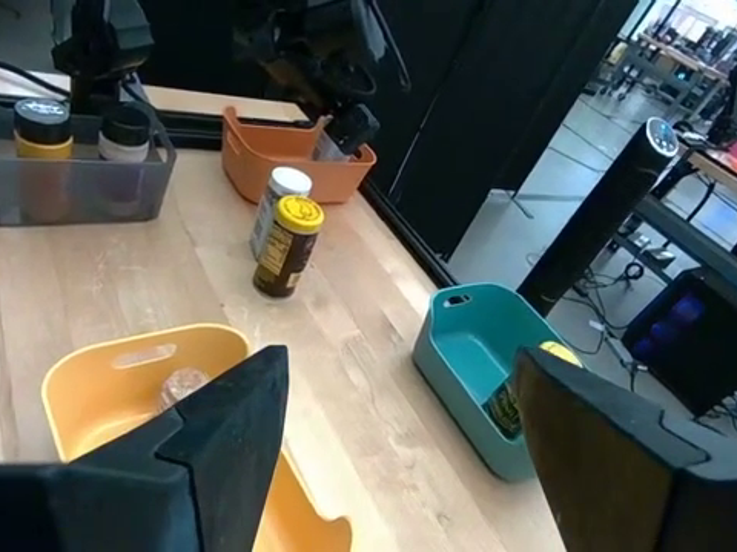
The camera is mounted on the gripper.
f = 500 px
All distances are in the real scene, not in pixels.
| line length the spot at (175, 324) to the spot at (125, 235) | 13.4 centimetres |
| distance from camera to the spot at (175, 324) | 46.9 centimetres |
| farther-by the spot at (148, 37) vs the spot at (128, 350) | 23.3 centimetres |
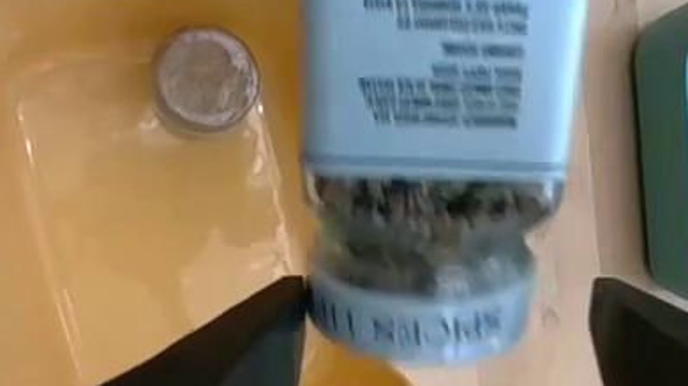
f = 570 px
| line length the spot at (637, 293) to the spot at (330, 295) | 5.2 centimetres |
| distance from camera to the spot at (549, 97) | 8.0 centimetres |
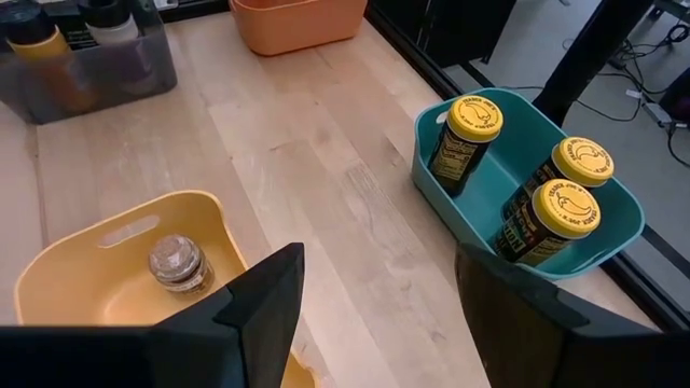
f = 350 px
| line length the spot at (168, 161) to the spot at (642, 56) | 285.7 centimetres |
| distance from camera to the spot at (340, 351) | 30.2 centimetres |
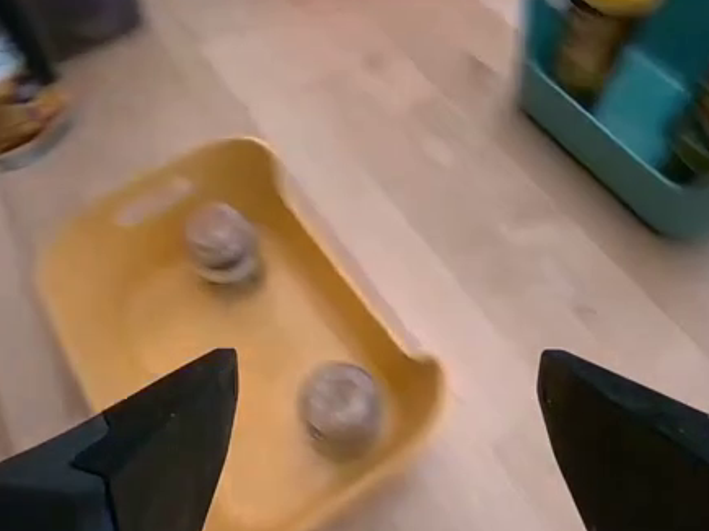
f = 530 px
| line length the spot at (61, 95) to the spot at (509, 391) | 26.9 centimetres |
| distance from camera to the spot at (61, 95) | 19.5 centimetres |
